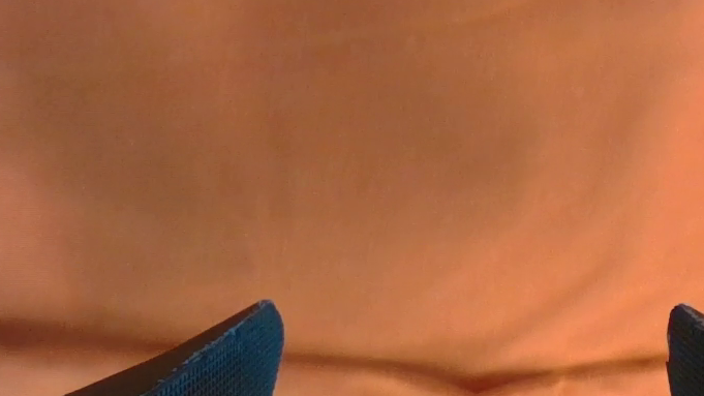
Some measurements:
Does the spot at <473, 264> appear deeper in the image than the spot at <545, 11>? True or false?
true
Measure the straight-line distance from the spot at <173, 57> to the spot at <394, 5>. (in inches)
1.8 inches
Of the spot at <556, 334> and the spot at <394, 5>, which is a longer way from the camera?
the spot at <556, 334>
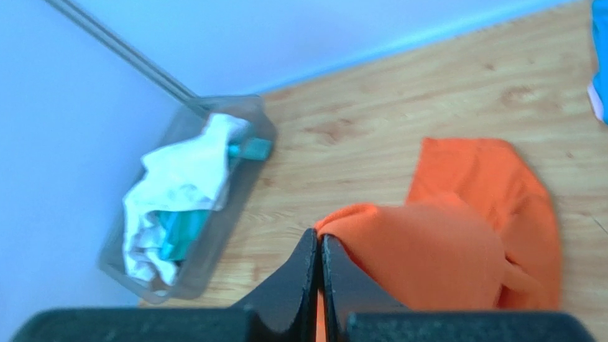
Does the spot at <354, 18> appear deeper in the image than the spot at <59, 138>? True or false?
false
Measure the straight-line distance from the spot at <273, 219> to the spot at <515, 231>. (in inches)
16.3 inches
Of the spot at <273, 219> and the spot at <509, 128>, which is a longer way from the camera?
the spot at <273, 219>
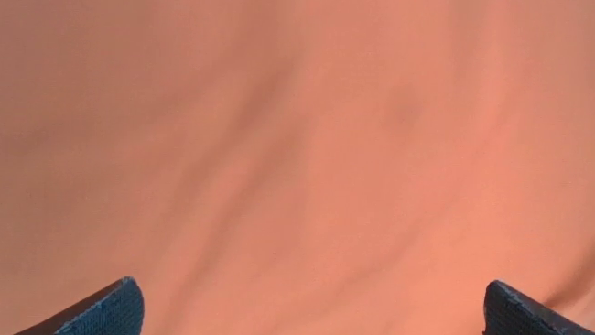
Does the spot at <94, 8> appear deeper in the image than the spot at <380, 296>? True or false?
false
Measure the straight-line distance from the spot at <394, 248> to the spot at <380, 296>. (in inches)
1.1 inches
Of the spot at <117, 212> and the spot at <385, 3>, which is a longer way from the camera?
the spot at <385, 3>
